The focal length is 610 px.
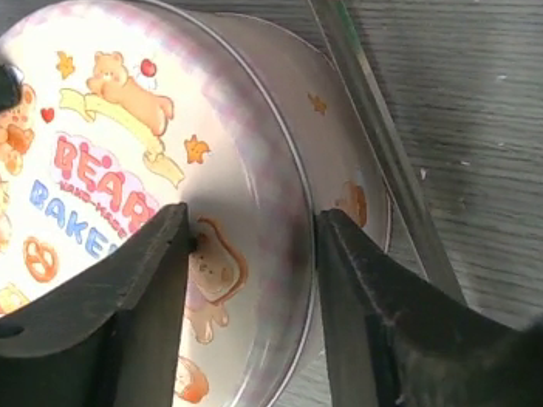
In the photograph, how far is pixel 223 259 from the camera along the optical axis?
0.147 m

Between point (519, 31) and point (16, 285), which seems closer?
point (519, 31)

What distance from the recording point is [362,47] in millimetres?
191

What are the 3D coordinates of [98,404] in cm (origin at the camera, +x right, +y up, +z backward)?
(-1.9, -2.2, -6.8)

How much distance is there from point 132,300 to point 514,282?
13.1 centimetres

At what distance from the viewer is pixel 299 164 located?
5.73 inches

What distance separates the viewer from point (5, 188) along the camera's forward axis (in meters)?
0.186

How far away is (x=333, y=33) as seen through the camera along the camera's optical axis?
184mm

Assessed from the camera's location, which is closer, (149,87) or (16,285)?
(149,87)

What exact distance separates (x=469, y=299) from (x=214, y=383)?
84 mm

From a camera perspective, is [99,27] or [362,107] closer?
[99,27]

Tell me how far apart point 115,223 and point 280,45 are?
2.72 inches

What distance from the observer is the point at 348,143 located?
0.571ft

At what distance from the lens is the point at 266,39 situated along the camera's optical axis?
171mm

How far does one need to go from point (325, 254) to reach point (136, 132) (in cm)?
6.0

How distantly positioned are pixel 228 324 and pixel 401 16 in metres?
0.106

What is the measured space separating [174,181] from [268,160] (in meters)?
0.026

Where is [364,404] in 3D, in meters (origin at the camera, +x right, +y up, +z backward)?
(0.012, -0.026, -0.083)

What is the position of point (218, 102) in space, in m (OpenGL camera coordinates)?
(-0.012, 0.024, -0.141)

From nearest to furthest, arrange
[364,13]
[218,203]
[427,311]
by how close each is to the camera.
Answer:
[427,311] → [218,203] → [364,13]

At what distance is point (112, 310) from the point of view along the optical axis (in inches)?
3.32

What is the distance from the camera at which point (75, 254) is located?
17.4 centimetres

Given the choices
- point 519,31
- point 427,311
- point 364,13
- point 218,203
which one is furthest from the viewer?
point 364,13
